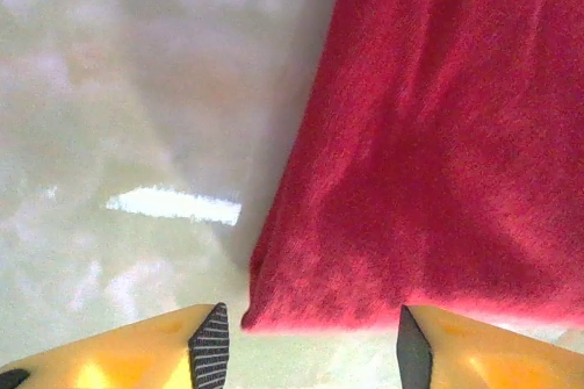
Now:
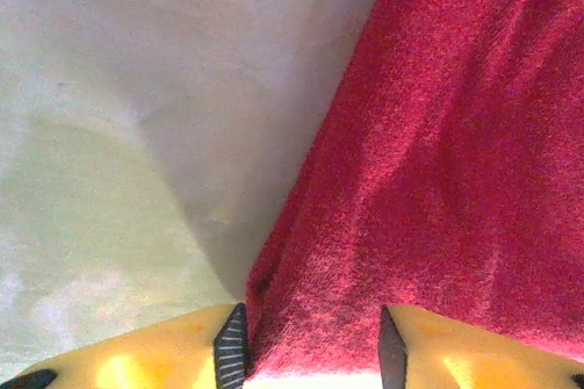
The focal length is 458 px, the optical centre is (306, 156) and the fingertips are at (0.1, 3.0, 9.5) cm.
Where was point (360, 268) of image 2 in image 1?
[323, 247]
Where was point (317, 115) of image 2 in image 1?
[286, 147]
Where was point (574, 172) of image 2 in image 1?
[475, 172]
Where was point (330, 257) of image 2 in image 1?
[301, 240]
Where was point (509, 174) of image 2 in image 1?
[427, 176]
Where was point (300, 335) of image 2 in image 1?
[285, 295]
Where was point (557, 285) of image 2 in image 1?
[478, 256]
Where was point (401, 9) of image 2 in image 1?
[334, 71]
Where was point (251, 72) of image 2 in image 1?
[241, 123]
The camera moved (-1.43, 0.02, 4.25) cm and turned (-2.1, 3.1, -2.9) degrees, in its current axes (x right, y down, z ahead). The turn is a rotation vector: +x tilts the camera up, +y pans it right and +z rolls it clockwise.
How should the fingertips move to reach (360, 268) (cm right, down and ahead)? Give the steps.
Match in image 1: (323, 247)
Lens distortion: small
With the camera's turn undone = (323, 247) rotated by (2.1, -3.1, 2.9) degrees = (294, 230)
Shift in x = 294 - 360 = -66 px
Pixels from centre = 294 - 306 = -12 px
Depth = (focal length * move right - pixels from centre * move ahead) / shift = (458 * (-1.43) - (-12) * 4.25) / (-66) = (-654.94 - (-51)) / (-66) = -603.94 / (-66) = 9.2 cm
Right of the camera = (x - centre x) * depth / focal length = (360 - 306) * 9.2 / 458 = 1.1 cm
Down from the camera = (y - centre y) * depth / focal length = (268 - 156) * 9.2 / 458 = 2.2 cm
Offset = (right, down, depth) - fingertips = (1.1, 2.2, 9.2) - (0.1, 3.0, 9.5) = (1.0, -0.8, -0.3) cm
Is that point where the fingertips would close? yes
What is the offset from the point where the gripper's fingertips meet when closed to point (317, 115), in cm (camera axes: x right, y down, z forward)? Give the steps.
Match in image 1: (286, 147)
Lens distortion: small
With the camera's turn undone = (286, 147) rotated by (2.1, -3.1, 2.9) degrees = (262, 128)
Shift in x = 262 - 317 = -55 px
Pixels from centre = 262 - 306 = -44 px
Depth = (focal length * move right - pixels from centre * move ahead) / shift = (458 * (-1.43) - (-44) * 4.25) / (-55) = (-654.94 - (-187)) / (-55) = -467.94 / (-55) = 8.5 cm
Right of the camera = (x - centre x) * depth / focal length = (317 - 306) * 8.5 / 458 = 0.2 cm
Down from the camera = (y - centre y) * depth / focal length = (115 - 156) * 8.5 / 458 = -0.8 cm
Offset = (right, down, depth) - fingertips = (0.2, -0.8, 8.5) - (0.1, 3.0, 9.5) = (0.1, -3.8, -1.0) cm
Is that point where the fingertips would close? no
